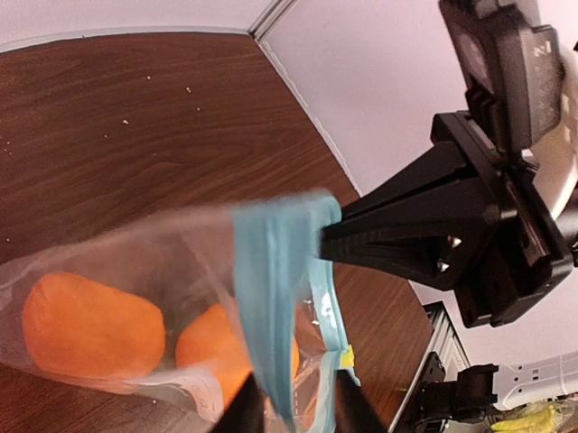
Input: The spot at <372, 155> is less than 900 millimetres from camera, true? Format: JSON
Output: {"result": true}
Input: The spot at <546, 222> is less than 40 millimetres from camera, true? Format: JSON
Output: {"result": false}
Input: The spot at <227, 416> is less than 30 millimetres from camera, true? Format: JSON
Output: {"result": false}
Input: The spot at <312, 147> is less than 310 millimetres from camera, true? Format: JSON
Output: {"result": false}
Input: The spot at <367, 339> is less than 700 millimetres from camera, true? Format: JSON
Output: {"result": true}
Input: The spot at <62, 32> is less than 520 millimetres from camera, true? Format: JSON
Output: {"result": true}
